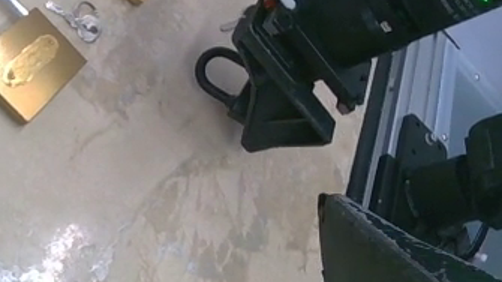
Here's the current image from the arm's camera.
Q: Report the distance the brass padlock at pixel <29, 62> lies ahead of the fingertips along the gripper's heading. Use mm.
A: ~187 millimetres.
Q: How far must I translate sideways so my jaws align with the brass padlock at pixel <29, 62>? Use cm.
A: Left 8.4 centimetres.
